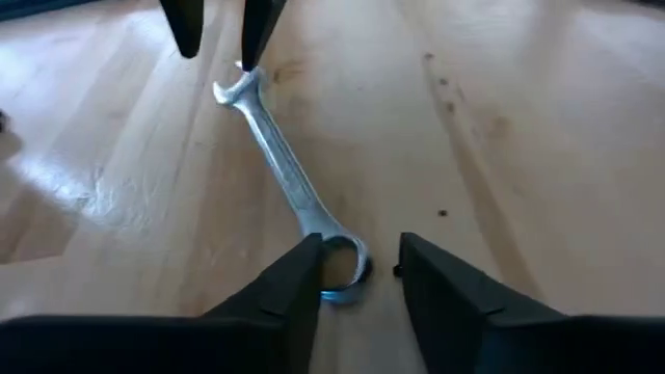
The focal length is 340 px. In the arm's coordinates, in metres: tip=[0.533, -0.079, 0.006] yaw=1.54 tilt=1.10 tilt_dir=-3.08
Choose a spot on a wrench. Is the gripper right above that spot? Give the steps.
Wrench: pixel (281, 165)
Where the gripper would land: (368, 261)
Error right in the image ≈ -0.036 m
Error up in the image ≈ 0.050 m
Image right, in the arm's axes = (cos(yaw), sin(yaw)) = (cos(1.54), sin(1.54)) = (0.031, 1.000)
Image up, in the arm's axes = (-sin(yaw), cos(yaw)) = (-1.000, 0.031)
Move = error right × image right + error up × image up = -0.036 × (0.031, 1.000) + 0.050 × (-1.000, 0.031) = (-0.051, -0.034) m
Goal = tip + move = (0.533, -0.079) + (-0.051, -0.034) = (0.482, -0.113) m
Length of the move = √((-0.051)² + (-0.034)²) = 0.061 m
Lined up (within 0.02 m)? 0.061 ≥ 0.02, so no
